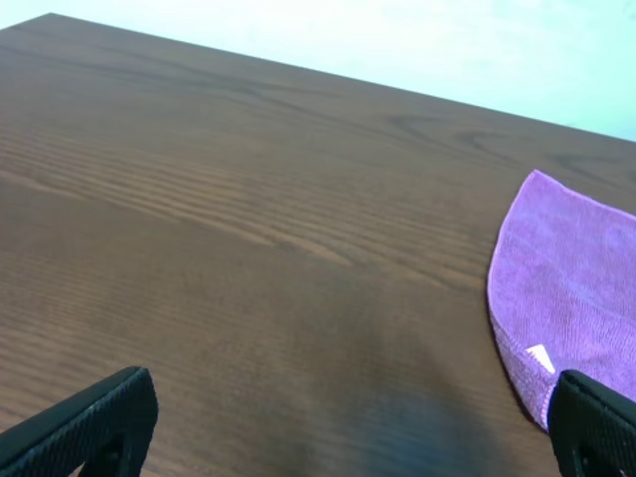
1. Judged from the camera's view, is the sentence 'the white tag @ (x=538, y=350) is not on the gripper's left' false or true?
True.
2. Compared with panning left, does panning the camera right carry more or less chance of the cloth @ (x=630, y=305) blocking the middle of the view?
More.
